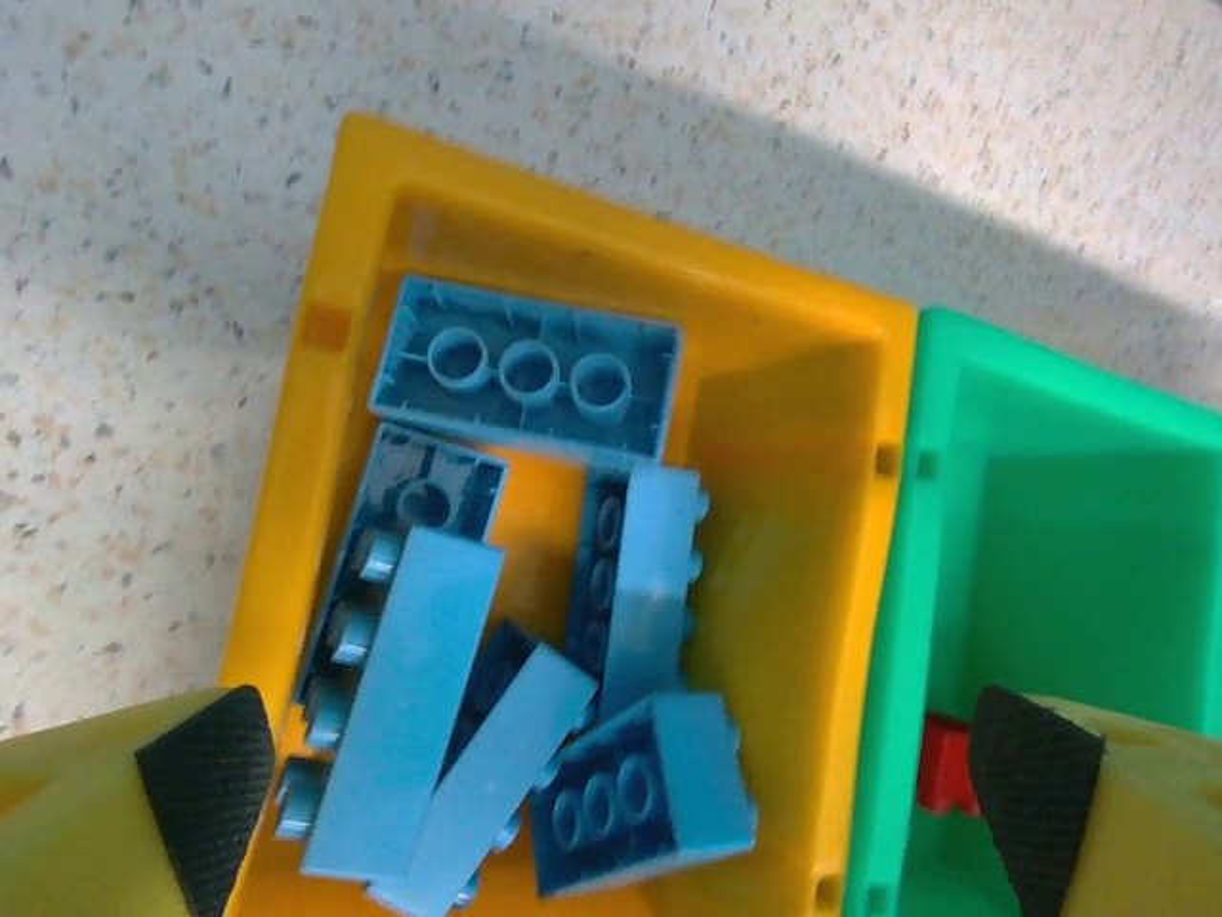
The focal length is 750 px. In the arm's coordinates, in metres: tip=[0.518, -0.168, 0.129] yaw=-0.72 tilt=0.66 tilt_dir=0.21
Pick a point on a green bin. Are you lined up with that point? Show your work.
Green bin: pixel (1070, 535)
Going straight down, the gripper lands at: (442, 605)
Error right in the picture ≈ 0.192 m
Error up in the picture ≈ 0.016 m
Picture right, in the arm's axes = (cos(yaw), sin(yaw)) = (cos(-0.72), sin(-0.72)) = (0.752, -0.659)
Picture up, in the arm's axes = (-sin(yaw), cos(yaw)) = (0.659, 0.752)
Move = error right × picture right + error up × picture up = 0.192 × (0.752, -0.659) + 0.016 × (0.659, 0.752) = (0.155, -0.114) m
Target = tip + move = (0.518, -0.168) + (0.155, -0.114) = (0.673, -0.282) m
Length of the move = √(0.155² + (-0.114)²) = 0.192 m
Lined up (within 0.02 m)? 0.192 ≥ 0.02, so no
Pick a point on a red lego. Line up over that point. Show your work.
Red lego: pixel (942, 765)
Going straight down, the gripper lands at: (442, 605)
Error right in the picture ≈ 0.140 m
Error up in the picture ≈ -0.050 m
Picture right, in the arm's axes = (cos(yaw), sin(yaw)) = (cos(-0.72), sin(-0.72)) = (0.752, -0.659)
Picture up, in the arm's axes = (-sin(yaw), cos(yaw)) = (0.659, 0.752)
Move = error right × picture right + error up × picture up = 0.140 × (0.752, -0.659) + (-0.050) × (0.659, 0.752) = (0.072, -0.130) m
Target = tip + move = (0.518, -0.168) + (0.072, -0.130) = (0.590, -0.298) m
Length of the move = √(0.072² + (-0.130)²) = 0.149 m
Lined up before moving (within 0.02 m)? 0.149 ≥ 0.02, so no
